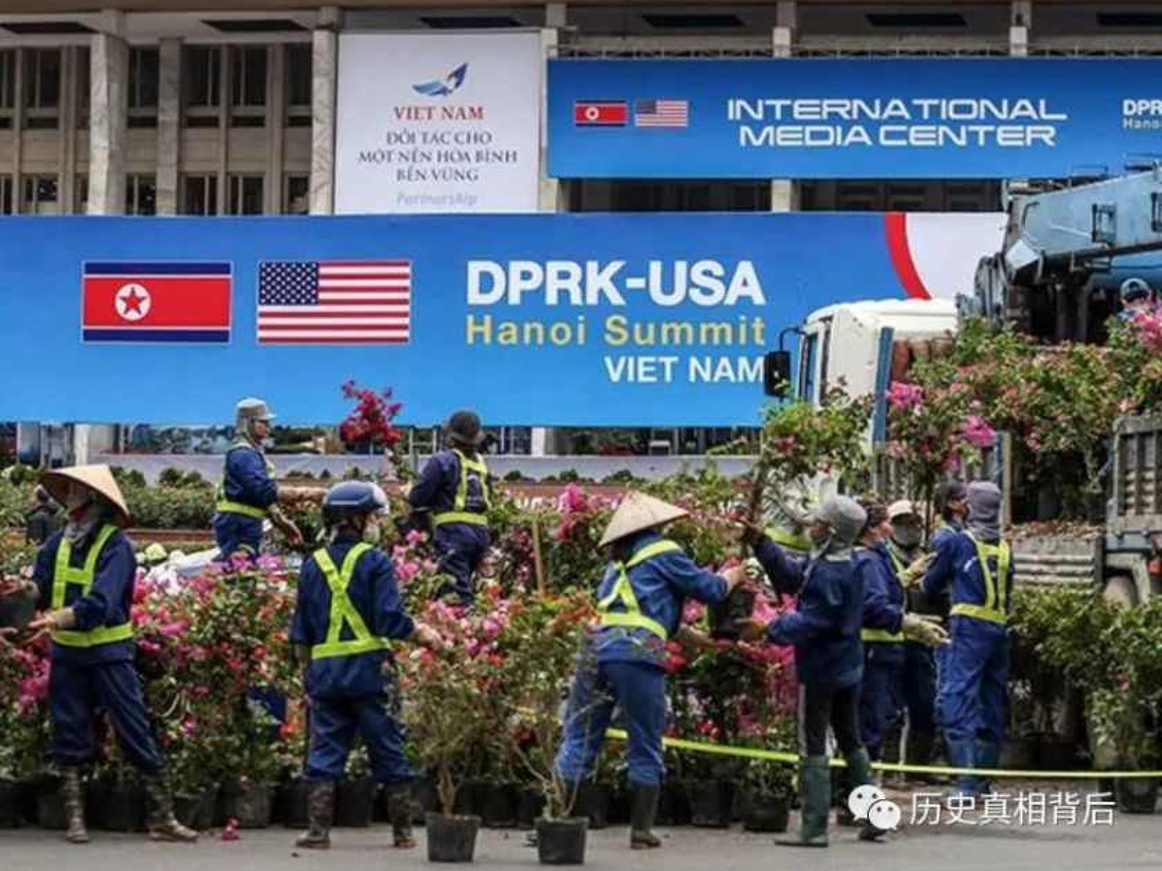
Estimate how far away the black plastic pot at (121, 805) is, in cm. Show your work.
Edge pixels: (123, 784), (124, 832)
Actual span ≈ 23.0 cm
Apparent span = √((124 − 123)² + (832 − 784)²) = 48 px
Focal length ≈ 2650 px
Distance from the camera = focal length × actual span ÷ apparent span = 2650 × 23.0 ÷ 48 = 1269.8 cm
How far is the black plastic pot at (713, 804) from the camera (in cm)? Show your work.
Edge pixels: (710, 780), (710, 827)
Actual span ≈ 23.6 cm
Apparent span = 827 − 780 = 47 px
Distance from the camera = focal length × actual span ÷ apparent span = 2650 × 23.6 ÷ 47 = 1330.6 cm
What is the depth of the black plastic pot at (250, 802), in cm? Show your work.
Edge pixels: (226, 805), (272, 805)
Actual span ≈ 23.1 cm
Apparent span = 272 − 226 = 46 px
Distance from the camera = focal length × actual span ÷ apparent span = 2650 × 23.1 ÷ 46 = 1330.8 cm
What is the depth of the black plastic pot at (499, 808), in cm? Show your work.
Edge pixels: (499, 783), (499, 827)
Actual span ≈ 22.0 cm
Apparent span = 827 − 783 = 44 px
Distance from the camera = focal length × actual span ÷ apparent span = 2650 × 22.0 ÷ 44 = 1325.0 cm
